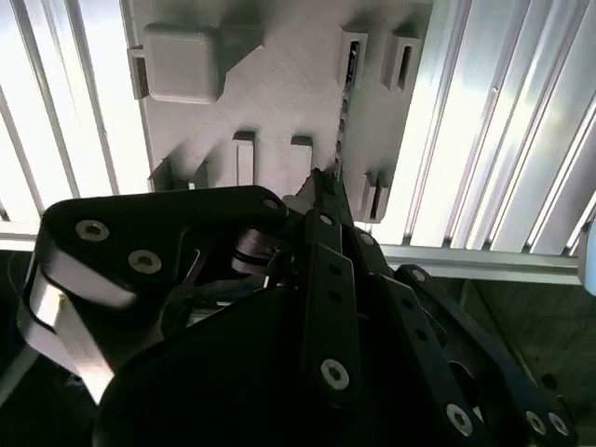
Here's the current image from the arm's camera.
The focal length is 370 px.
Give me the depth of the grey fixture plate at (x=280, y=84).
Depth: 278mm.
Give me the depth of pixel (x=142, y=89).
Depth: 253mm.
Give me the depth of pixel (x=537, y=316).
Depth: 1400mm.
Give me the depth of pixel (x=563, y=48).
Depth: 264mm.
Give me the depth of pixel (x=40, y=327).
Depth: 84mm.
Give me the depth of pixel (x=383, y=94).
Depth: 279mm.
